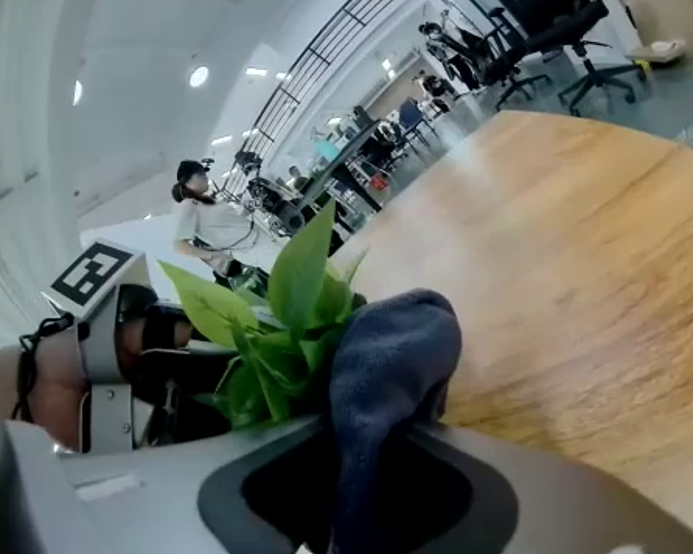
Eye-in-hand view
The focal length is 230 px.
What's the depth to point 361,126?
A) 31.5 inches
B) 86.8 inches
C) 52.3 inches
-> C
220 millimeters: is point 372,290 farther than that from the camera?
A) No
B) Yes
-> B
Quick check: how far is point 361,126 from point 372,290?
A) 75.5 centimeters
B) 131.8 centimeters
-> B
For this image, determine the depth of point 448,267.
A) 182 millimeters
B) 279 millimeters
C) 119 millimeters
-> B
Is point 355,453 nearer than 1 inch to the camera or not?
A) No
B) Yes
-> A
